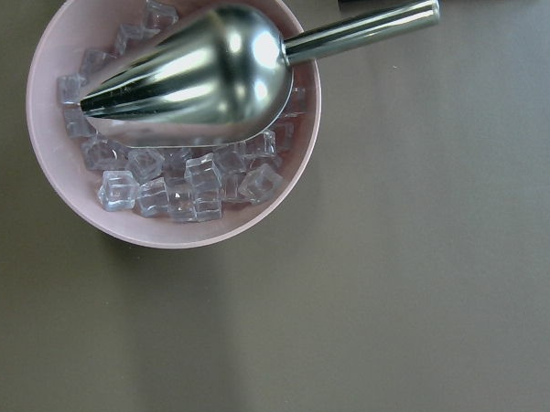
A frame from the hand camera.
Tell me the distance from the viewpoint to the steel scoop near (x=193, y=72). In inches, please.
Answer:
10.7
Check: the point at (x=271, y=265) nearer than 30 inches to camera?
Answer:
Yep.
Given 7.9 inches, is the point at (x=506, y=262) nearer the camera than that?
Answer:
Nope.
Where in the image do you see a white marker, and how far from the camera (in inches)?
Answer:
Not found.
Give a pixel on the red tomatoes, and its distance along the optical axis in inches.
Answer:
Not visible.
